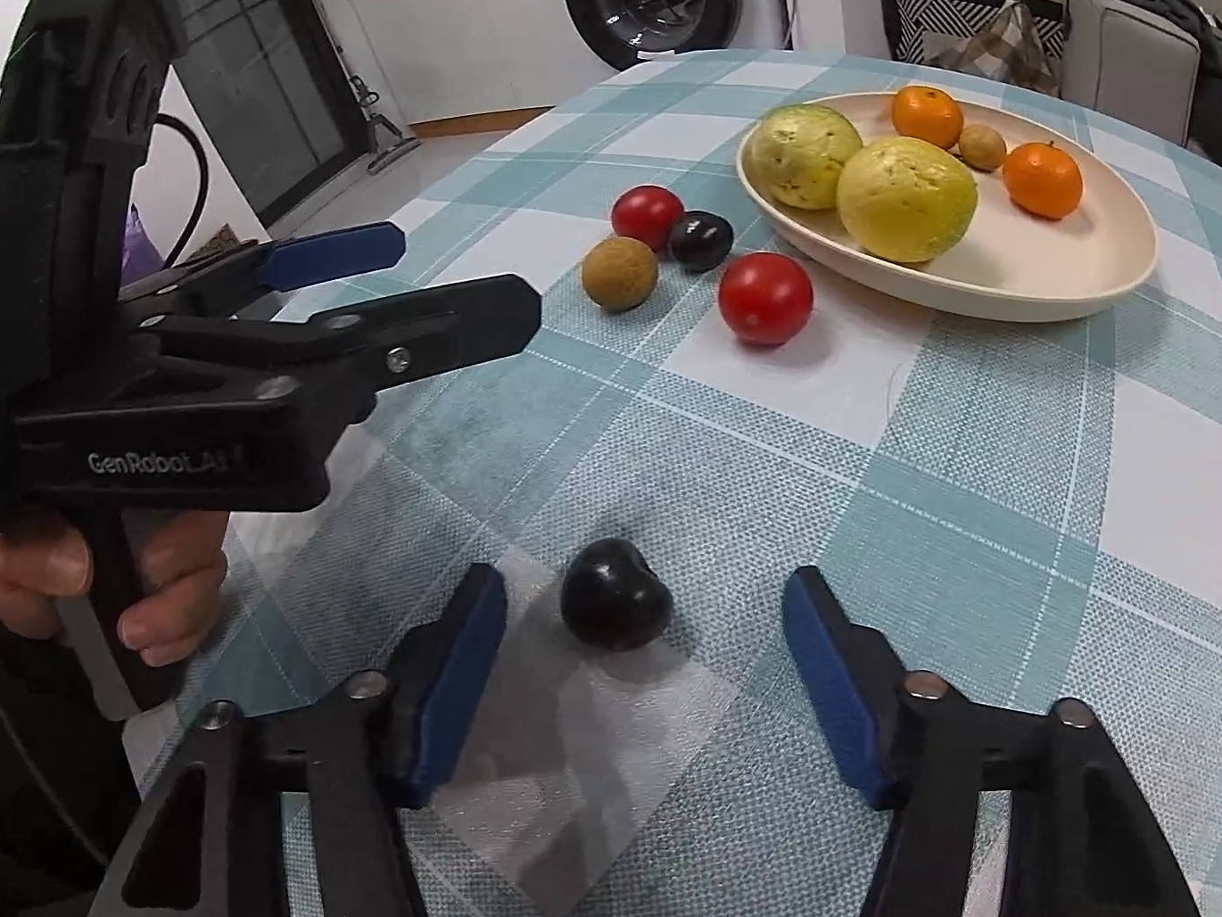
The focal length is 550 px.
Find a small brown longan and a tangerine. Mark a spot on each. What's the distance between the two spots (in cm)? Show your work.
Small brown longan: at (618, 270), depth: about 18.9 cm
Tangerine: at (926, 113), depth: about 21.5 cm
Gap across the image: about 18.7 cm
Depth gap = 21.5 - 18.9 = 2.6 cm
Straight-line distance = sqrt(gap across the image^2 + depth gap^2) = sqrt(18.7^2 + 2.6^2) = 18.9 cm
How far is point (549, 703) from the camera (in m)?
0.124
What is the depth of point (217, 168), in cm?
100.8
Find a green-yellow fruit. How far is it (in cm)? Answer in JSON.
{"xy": [906, 198], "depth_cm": 15.2}
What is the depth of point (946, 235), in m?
0.158
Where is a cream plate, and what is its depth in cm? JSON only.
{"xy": [1019, 267], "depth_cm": 17.3}
